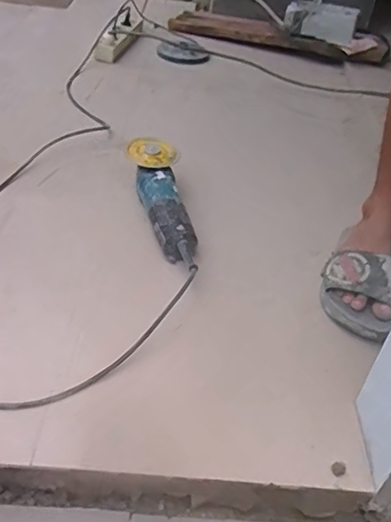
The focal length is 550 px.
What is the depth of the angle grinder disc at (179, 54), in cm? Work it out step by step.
Edge pixels: (157, 54), (208, 54)
Physical size: about 15.1 cm
Apparent size = 208 - 157 = 51 px
Distance from the camera = focal length * physical size / apparent size = 550 * 15.1 / 51 = 162.8 cm
